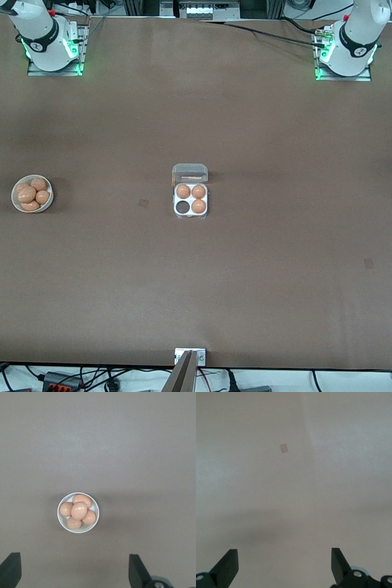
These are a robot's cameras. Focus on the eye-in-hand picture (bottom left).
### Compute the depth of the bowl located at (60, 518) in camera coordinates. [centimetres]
I'd say 53.6cm.

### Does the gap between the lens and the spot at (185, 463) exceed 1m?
no

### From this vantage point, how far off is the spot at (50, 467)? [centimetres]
That's 55.0cm.

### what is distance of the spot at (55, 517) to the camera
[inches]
Roughly 22.5in.

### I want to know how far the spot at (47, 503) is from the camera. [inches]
22.2in or so.

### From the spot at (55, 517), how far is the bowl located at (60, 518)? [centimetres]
Roughly 4.3cm in a straight line.

